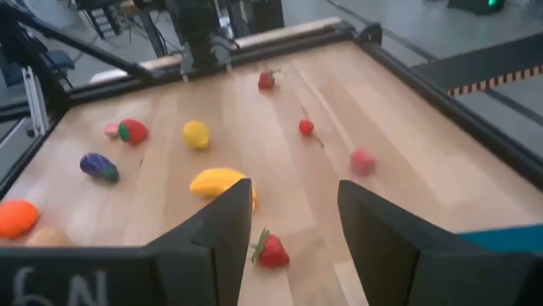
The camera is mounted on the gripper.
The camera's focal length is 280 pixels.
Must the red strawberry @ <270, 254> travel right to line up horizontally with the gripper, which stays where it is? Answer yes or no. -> Yes.
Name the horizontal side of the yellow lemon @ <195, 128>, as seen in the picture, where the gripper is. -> Right.
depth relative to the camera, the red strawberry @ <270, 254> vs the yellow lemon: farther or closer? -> Closer.
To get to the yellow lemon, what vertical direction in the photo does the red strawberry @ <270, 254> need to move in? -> Up.
